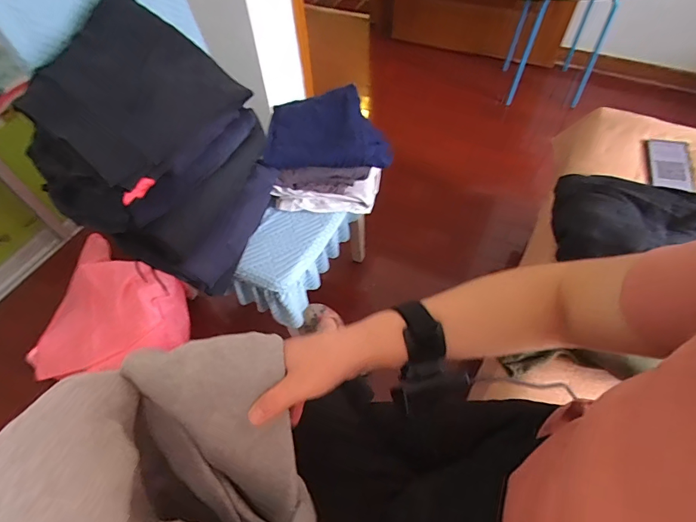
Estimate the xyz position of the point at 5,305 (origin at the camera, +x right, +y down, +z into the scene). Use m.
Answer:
(-1.182, 0.154, 1.349)

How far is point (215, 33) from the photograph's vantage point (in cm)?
128.6

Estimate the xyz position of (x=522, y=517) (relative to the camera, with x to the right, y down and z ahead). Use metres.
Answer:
(0.132, 0.195, 0.309)

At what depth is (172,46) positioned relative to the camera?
2.141 feet

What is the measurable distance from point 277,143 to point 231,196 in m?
0.19

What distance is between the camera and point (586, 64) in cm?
141.9

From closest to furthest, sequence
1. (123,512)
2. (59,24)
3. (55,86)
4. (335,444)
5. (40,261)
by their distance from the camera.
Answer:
(123,512), (335,444), (55,86), (59,24), (40,261)

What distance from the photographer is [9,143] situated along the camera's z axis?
3.800 feet

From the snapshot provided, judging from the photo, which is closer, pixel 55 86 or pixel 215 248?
pixel 55 86

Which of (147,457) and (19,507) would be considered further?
(147,457)

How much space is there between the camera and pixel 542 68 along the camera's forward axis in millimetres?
1509

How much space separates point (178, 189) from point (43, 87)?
232mm

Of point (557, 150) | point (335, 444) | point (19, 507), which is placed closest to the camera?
point (19, 507)

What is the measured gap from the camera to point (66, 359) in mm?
1117

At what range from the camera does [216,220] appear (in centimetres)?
73.7

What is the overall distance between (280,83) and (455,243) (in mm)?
1240

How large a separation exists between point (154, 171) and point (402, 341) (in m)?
0.47

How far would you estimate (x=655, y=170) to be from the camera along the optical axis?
83.9cm

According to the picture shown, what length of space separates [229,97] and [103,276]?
30.93 inches

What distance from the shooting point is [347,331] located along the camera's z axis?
363 mm

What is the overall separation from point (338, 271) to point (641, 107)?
3.946ft

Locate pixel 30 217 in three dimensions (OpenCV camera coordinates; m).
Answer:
(-1.058, -0.145, 1.308)

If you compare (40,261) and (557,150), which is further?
(40,261)
